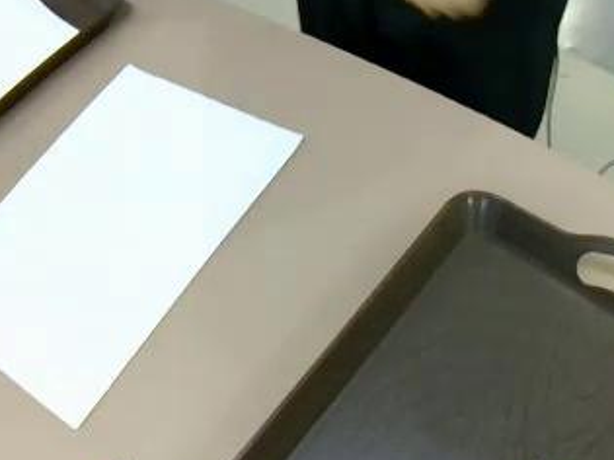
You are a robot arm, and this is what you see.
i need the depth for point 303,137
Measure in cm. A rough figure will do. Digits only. 56
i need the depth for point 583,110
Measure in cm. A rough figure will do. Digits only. 169
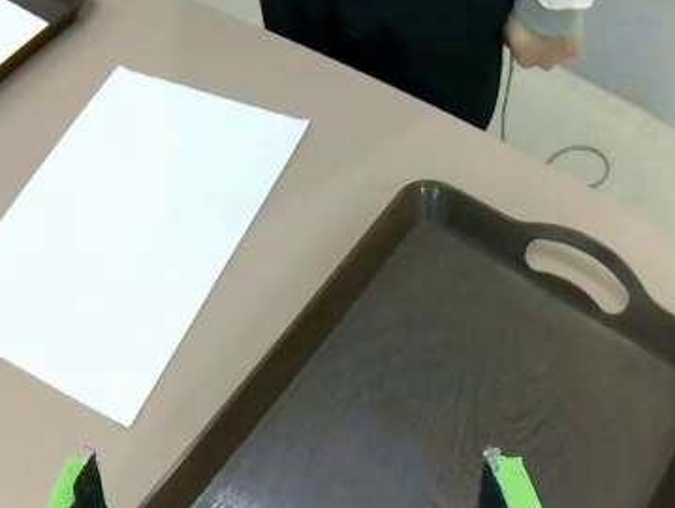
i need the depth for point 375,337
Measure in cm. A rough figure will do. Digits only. 47
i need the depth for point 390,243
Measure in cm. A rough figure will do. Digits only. 49
